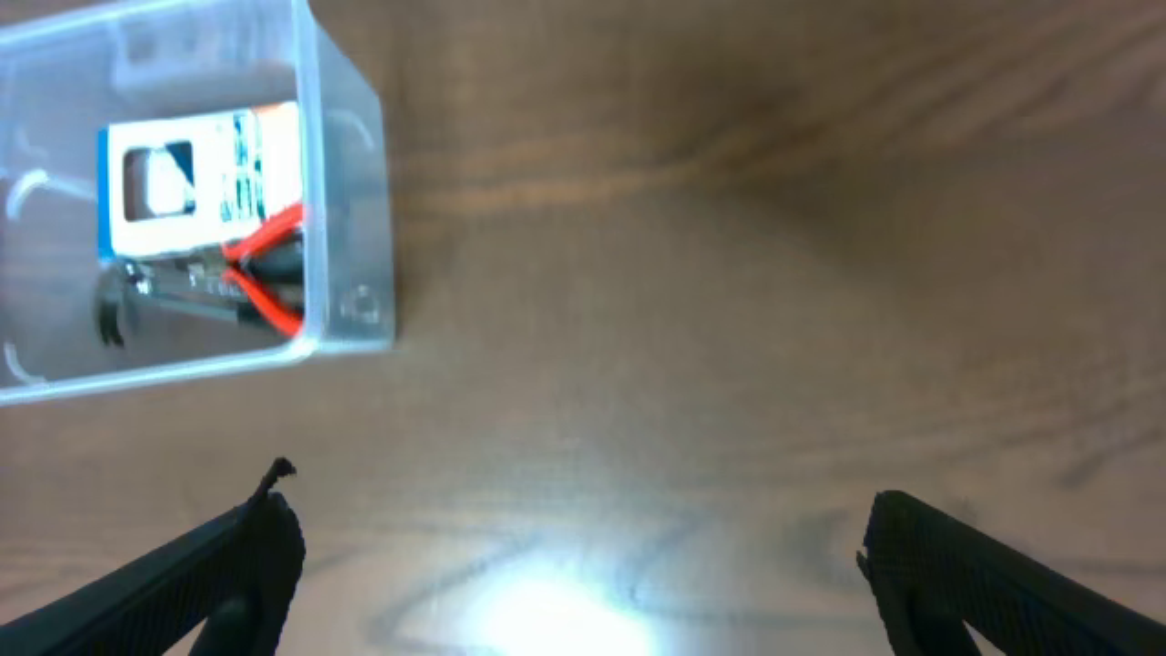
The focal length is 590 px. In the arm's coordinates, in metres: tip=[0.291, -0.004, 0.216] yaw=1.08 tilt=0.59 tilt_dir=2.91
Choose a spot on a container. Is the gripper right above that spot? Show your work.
Container: pixel (119, 62)
Where the gripper would land: (651, 450)
Offset right in the image ≈ -0.281 m
Offset up in the image ≈ 0.205 m
Image right, in the arm's axes = (cos(yaw), sin(yaw)) = (cos(1.08), sin(1.08)) = (0.471, 0.882)
Image up, in the arm's axes = (-sin(yaw), cos(yaw)) = (-0.882, 0.471)
Move = offset right × image right + offset up × image up = -0.281 × (0.471, 0.882) + 0.205 × (-0.882, 0.471) = (-0.313, -0.151) m
Target = tip + move = (0.291, -0.004) + (-0.313, -0.151) = (-0.022, -0.155) m
Distance to move = √((-0.313)² + (-0.151)²) = 0.348 m
Lined up (within 0.02 m)? 0.348 ≥ 0.02, so no
